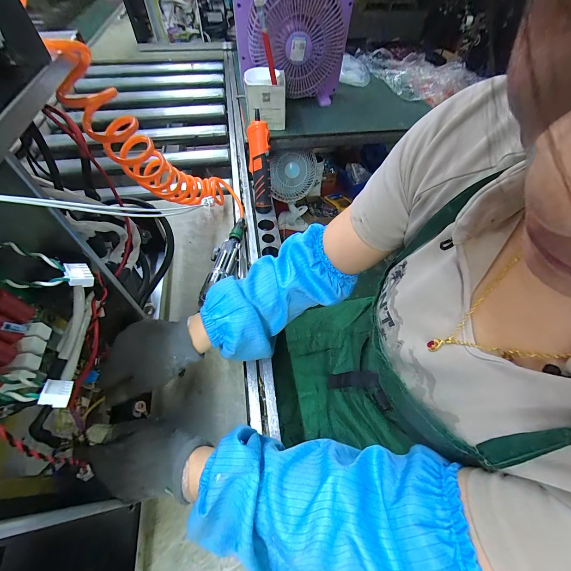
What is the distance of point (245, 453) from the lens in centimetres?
23.2

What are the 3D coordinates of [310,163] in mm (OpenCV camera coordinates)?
(90, -446, 963)

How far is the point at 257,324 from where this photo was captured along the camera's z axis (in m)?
0.321

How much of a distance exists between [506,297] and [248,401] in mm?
338

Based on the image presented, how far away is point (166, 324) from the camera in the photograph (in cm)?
33.7

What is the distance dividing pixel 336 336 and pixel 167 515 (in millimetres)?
370

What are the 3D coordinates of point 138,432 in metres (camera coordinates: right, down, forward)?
(-0.152, 0.152, 0.273)

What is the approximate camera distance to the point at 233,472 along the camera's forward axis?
224 mm

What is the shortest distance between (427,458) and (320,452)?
9.6 centimetres

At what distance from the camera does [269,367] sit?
0.413 m

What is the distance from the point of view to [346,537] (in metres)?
0.192

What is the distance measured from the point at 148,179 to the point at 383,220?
346mm

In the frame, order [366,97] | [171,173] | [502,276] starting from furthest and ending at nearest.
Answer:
[366,97] → [171,173] → [502,276]

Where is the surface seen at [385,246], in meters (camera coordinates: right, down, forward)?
(0.110, -0.043, 0.293)

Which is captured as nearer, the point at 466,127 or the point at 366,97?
the point at 466,127

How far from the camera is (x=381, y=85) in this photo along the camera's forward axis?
0.950 m

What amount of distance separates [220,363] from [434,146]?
0.379 meters

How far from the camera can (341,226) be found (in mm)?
328

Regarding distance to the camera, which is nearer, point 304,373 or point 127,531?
point 127,531

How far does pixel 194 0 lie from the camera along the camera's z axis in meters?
1.103

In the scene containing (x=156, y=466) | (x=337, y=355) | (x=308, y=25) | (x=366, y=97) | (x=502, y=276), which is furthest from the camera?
(x=366, y=97)

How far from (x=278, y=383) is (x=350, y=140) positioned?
740 mm

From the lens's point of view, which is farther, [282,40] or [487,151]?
[282,40]
